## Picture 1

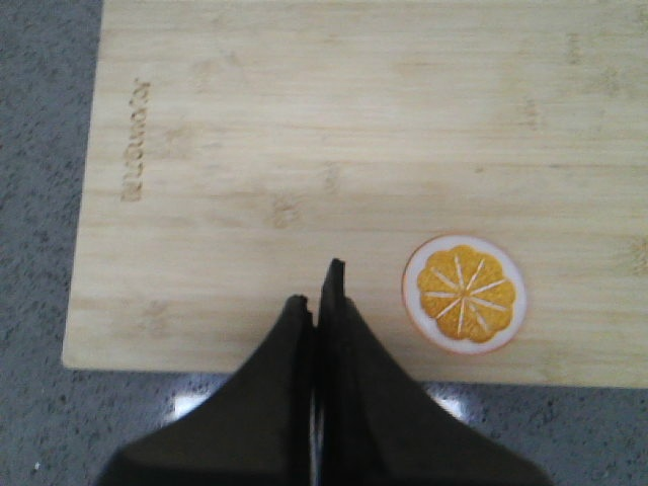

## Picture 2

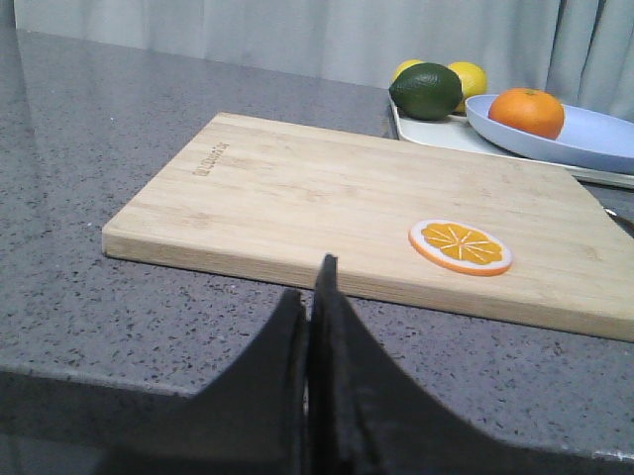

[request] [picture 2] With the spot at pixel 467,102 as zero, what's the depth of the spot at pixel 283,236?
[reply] -0.307 m.
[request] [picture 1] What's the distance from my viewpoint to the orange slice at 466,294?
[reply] 0.240 m.
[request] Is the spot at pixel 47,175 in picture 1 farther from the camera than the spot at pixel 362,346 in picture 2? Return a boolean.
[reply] True
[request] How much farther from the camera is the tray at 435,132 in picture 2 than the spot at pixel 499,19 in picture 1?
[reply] 0.292 m.
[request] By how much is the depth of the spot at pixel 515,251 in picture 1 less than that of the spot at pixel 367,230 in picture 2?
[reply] 0.046 m.
